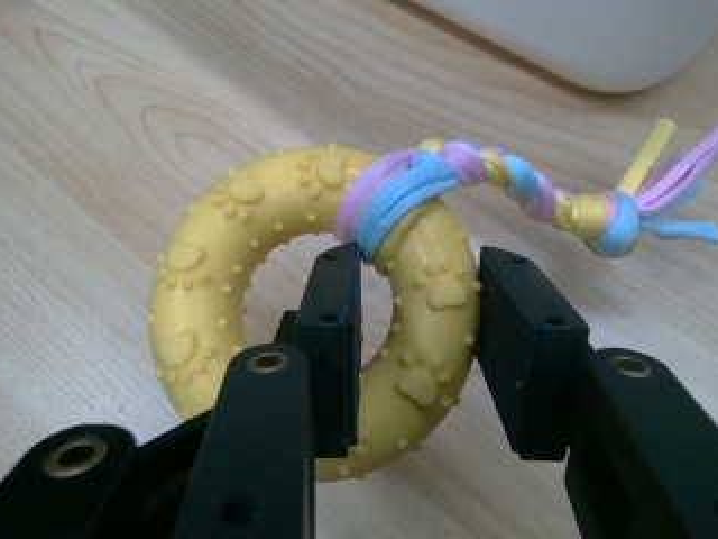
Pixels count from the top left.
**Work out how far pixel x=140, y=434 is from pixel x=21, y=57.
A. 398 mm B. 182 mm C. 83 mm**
B

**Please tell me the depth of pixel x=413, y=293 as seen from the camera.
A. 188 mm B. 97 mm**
B

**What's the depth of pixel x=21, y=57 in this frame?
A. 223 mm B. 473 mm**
A

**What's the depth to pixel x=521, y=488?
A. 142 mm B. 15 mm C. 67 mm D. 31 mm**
A

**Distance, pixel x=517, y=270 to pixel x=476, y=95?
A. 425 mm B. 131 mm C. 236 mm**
B

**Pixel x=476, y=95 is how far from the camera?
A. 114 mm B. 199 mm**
B

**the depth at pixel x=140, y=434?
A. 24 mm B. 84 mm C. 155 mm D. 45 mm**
C

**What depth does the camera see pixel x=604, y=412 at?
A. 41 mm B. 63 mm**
B

